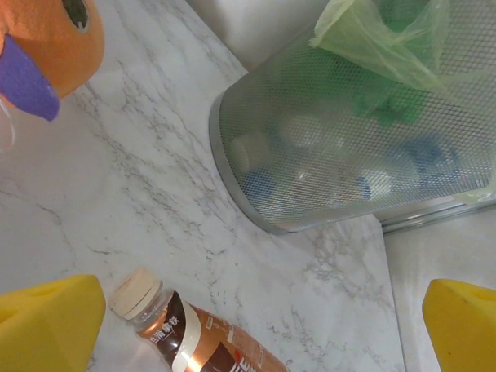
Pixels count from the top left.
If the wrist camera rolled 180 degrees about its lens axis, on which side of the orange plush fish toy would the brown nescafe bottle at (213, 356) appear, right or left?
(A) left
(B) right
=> (A)
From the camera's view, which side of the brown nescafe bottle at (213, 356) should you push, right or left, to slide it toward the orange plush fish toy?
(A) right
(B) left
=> (A)
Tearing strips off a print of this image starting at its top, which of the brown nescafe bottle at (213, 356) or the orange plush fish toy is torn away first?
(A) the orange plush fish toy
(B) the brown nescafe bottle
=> (A)
